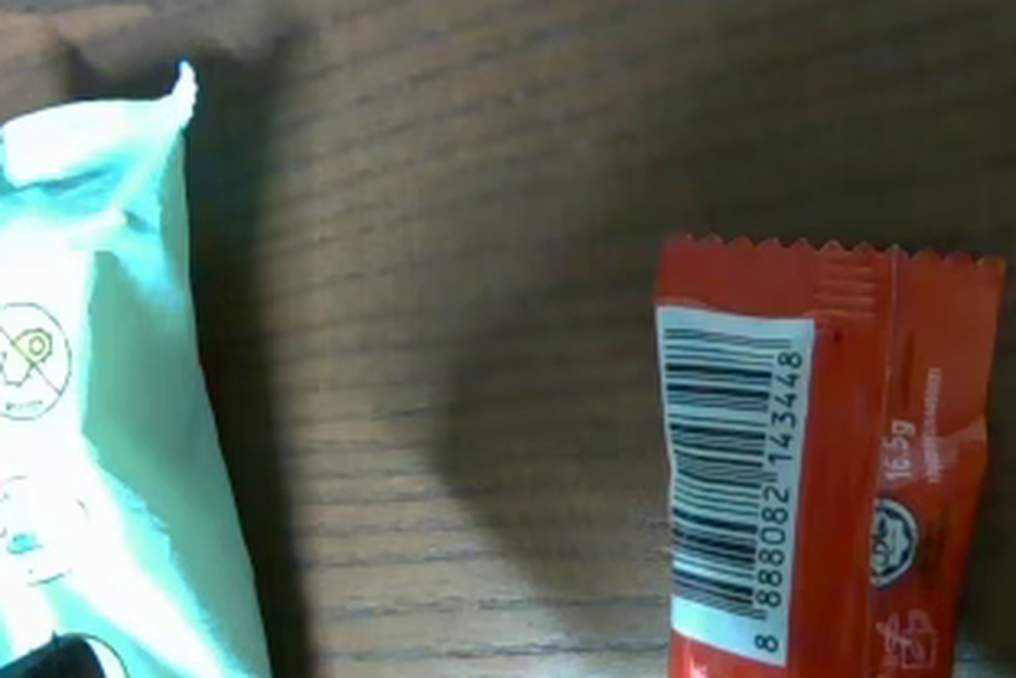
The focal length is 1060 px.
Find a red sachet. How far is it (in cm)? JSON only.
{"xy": [822, 340], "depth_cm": 10.0}
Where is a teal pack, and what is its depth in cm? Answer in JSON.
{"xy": [4, 503], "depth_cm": 11.7}
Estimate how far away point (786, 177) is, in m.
0.110
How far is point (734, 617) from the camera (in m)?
0.102
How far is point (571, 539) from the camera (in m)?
0.122
